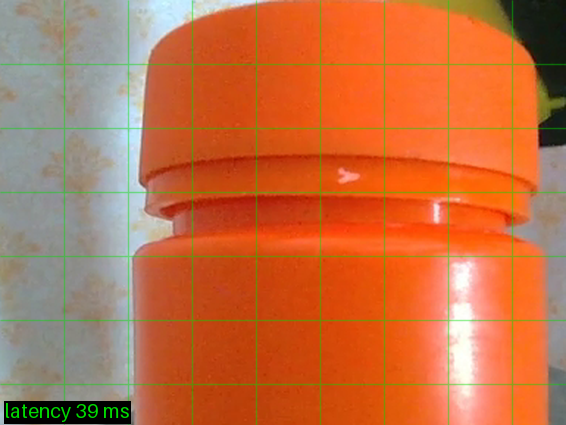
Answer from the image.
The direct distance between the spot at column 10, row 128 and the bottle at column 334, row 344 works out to 49 cm.
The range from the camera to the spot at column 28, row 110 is 49 cm.
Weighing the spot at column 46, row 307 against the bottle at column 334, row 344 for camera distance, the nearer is the bottle at column 334, row 344.
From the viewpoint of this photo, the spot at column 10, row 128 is 48 cm away.
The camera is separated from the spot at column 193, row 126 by 6 cm.
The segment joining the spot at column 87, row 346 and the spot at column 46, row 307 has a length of 6 cm.
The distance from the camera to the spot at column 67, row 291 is 53 cm.
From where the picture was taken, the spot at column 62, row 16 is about 49 cm away.
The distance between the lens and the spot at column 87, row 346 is 55 cm.
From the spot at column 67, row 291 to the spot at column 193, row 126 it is 51 cm.
